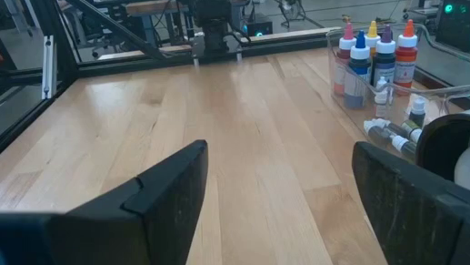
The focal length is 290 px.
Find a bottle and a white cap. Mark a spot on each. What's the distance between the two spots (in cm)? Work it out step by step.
Bottle: pixel (355, 88), depth ~ 44.6 cm
White cap: pixel (406, 42), depth ~ 44.7 cm
Gap across the image ~ 10.7 cm
Depth gap = 44.7 - 44.6 = 0.1 cm
Distance = sqrt(gap across the image**2 + depth gap**2) = sqrt(10.7**2 + 0.1**2) = 10.7 cm
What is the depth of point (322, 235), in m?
0.27
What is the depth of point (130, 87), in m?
0.62
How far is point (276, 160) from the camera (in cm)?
37.1
